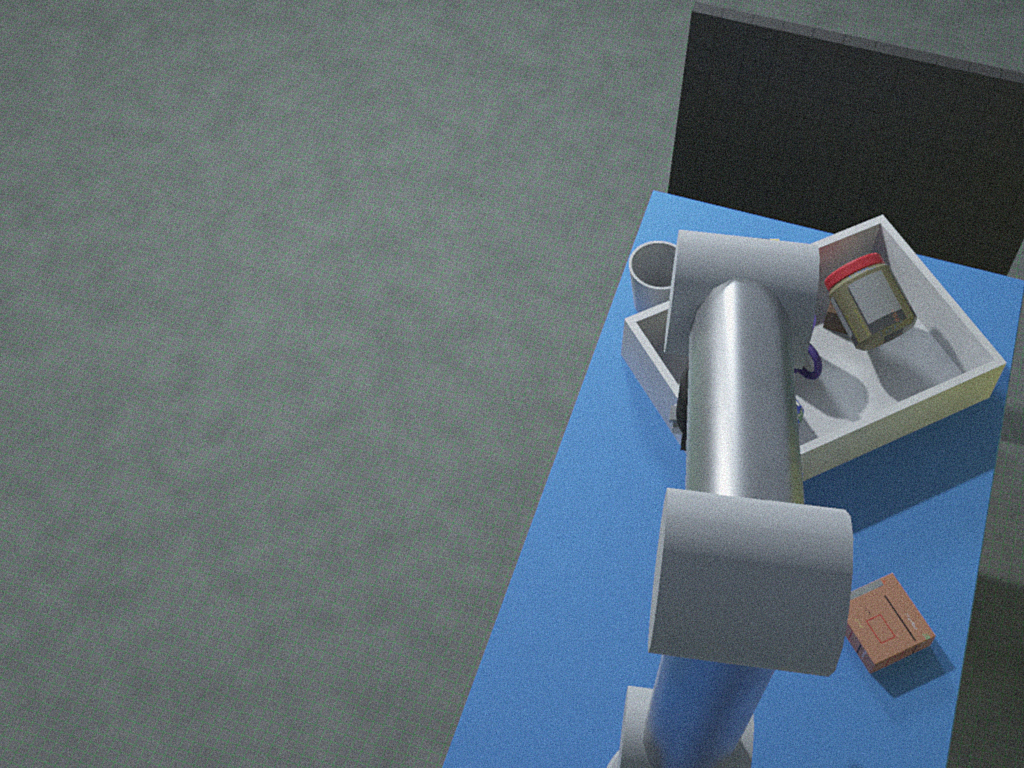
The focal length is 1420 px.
Depth estimate for pixel (x=178, y=323), please. (in metres) Format: JSON
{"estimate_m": 2.61}
Measure pixel (x=856, y=650) to the box at (x=885, y=624), straight line. (in metres) Format: JSON
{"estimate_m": 0.04}
Can you tell how far the jar at (x=870, y=302) is from the camera? (in metres) Format: JSON
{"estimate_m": 1.71}
The box at (x=885, y=624) is less than 2.6 m from camera, true? Format: JSON
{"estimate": true}
The cup at (x=651, y=272): less than 3 m from camera? Format: JSON
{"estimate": true}
Which sits further from the lens, pixel (x=82, y=447) or pixel (x=856, y=650)? Format: JSON
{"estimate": "pixel (x=82, y=447)"}
Estimate depth: pixel (x=962, y=395). (in metres) Format: JSON
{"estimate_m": 1.72}
Please compute the straight-line distance between the cup at (x=651, y=272) and the jar at (x=870, y=302). (in metres) Format: JSON
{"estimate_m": 0.29}
